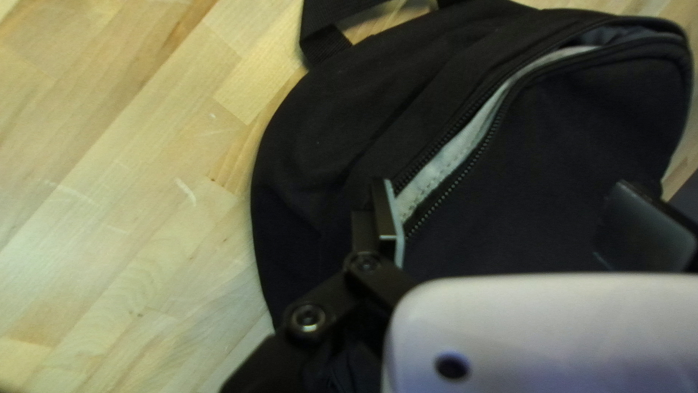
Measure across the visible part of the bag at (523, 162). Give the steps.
Actual size ~ 27.5 cm
Endpoints: (256, 162), (668, 162)
Size in the image = 668 - 256 = 412 px
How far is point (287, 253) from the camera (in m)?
0.244
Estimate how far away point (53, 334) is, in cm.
22.9
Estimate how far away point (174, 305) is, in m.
0.261
